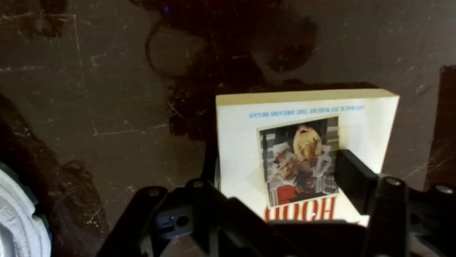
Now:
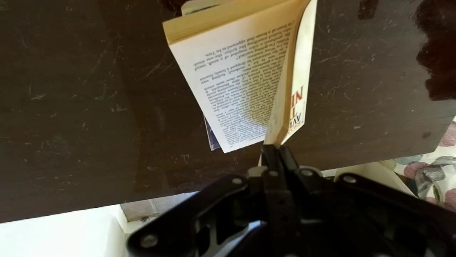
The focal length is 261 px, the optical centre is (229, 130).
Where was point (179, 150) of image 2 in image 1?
out of view
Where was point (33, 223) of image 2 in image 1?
out of view
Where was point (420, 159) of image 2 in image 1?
out of view
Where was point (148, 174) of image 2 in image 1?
out of view
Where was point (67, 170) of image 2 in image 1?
out of view
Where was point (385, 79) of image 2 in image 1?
out of view
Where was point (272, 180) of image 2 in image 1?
on the gripper
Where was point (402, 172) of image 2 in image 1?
out of view
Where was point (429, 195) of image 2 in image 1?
out of view
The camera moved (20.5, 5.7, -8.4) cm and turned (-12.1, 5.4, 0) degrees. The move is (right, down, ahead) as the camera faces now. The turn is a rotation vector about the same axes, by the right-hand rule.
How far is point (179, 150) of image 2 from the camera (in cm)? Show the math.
In image 1: out of view, so can't triangulate
Estimated depth ≈ 36.5 cm
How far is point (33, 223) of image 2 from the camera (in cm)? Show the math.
In image 1: out of view, so can't triangulate
Estimated depth ≈ 85.7 cm
